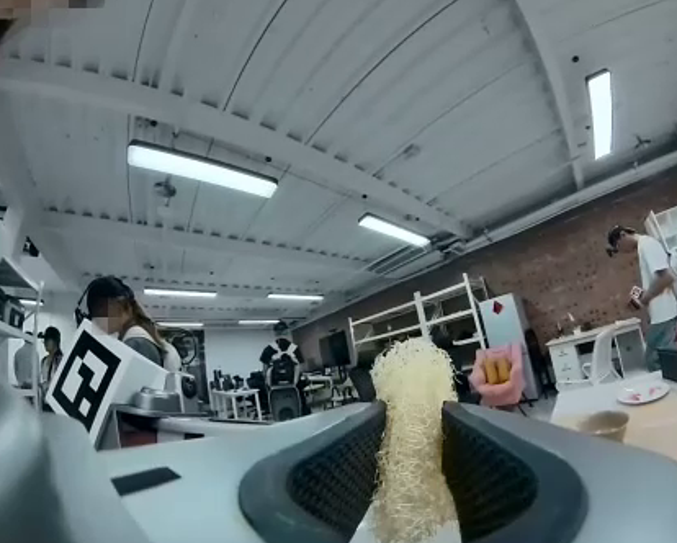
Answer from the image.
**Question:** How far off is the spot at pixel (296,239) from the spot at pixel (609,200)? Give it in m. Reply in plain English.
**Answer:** The distance from the spot at pixel (609,200) to the spot at pixel (296,239) is 4.74 m.

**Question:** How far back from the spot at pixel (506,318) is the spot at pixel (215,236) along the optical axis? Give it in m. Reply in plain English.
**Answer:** The distance from the camera to the spot at pixel (215,236) exceeds that to the spot at pixel (506,318) by 0.72 m.

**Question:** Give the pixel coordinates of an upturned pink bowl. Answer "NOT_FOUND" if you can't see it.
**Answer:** NOT_FOUND

